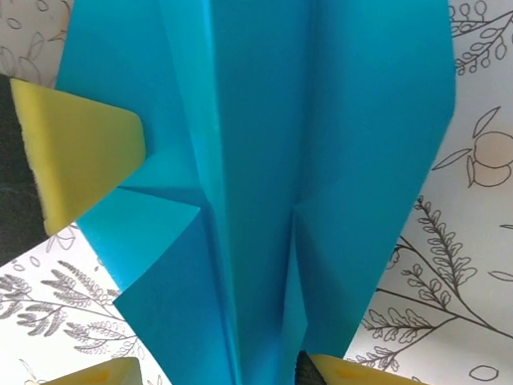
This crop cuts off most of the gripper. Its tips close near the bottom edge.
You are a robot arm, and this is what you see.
(1) Estimate the distance between the camera and the paper sheet @ (446, 324). Report lengths in inches.
Solution: 4.1
(2) How far away is the turquoise paper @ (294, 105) from the hand's fingertips (inches)?
Solution: 2.5
(3) Could you tell me the side and height adjustment to line the gripper up with the paper sheet @ (446, 324) (inches)?
Solution: 2.4 to the right / 0.2 up
